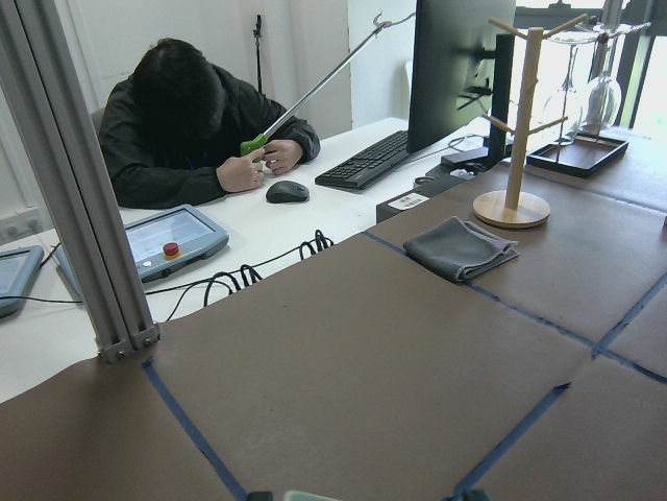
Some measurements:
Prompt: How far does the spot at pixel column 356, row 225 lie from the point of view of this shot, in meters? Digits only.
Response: 1.055

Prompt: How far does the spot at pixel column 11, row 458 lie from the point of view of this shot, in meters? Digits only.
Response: 0.470

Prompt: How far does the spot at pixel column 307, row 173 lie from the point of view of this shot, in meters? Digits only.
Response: 1.327

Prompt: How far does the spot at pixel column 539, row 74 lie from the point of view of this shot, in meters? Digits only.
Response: 0.730

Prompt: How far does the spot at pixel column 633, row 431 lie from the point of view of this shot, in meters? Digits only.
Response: 0.450

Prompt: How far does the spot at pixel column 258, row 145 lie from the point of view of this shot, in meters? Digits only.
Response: 1.279

